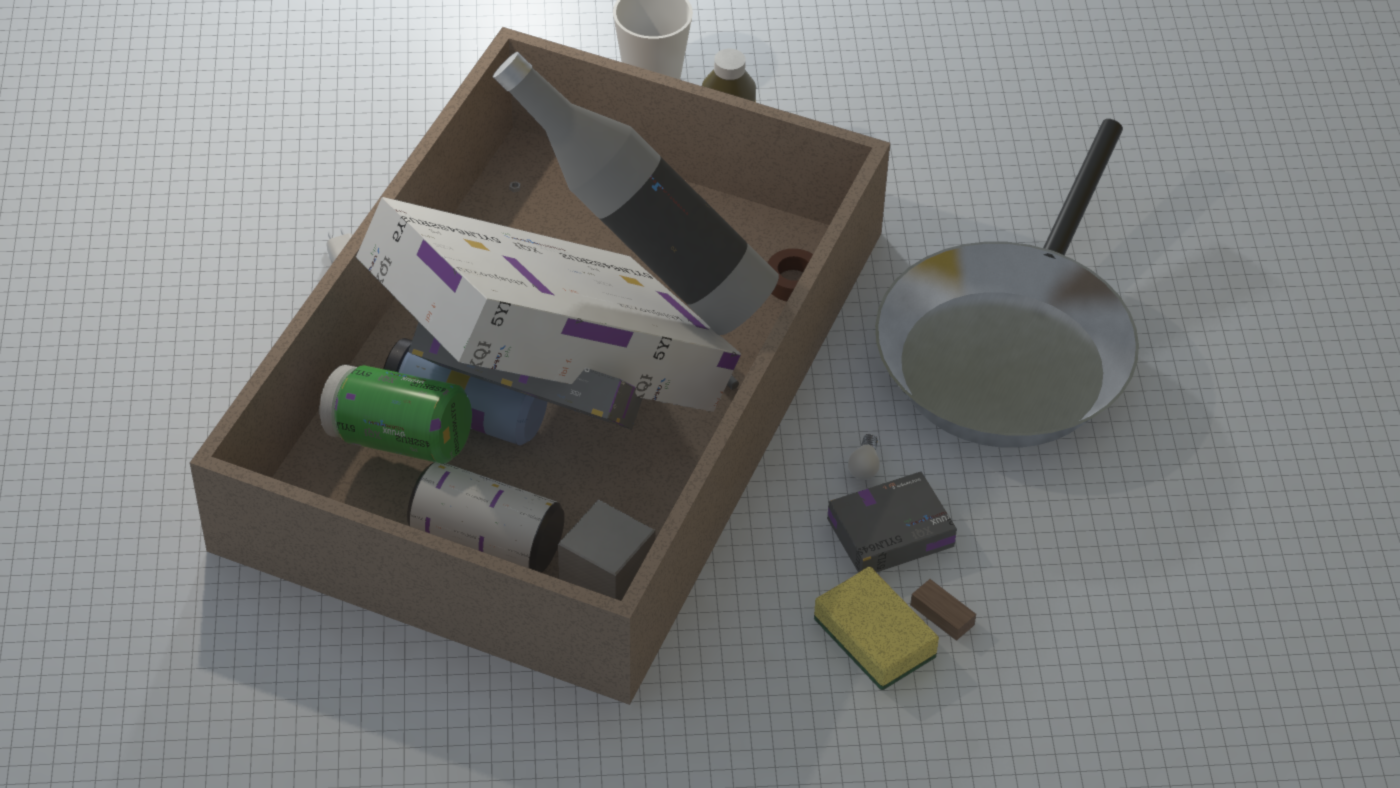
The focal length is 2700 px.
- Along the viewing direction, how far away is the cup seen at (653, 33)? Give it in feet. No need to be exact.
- about 9 feet
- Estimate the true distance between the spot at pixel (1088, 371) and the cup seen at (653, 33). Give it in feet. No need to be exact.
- about 2 feet
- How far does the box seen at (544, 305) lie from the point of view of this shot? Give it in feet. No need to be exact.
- about 7 feet
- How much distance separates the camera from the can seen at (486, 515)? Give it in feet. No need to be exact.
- about 8 feet
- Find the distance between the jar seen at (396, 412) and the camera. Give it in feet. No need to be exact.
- about 8 feet
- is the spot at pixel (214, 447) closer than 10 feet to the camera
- yes
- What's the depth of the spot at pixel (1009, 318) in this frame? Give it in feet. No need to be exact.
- about 8 feet
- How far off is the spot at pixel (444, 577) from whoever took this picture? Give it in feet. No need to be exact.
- about 7 feet
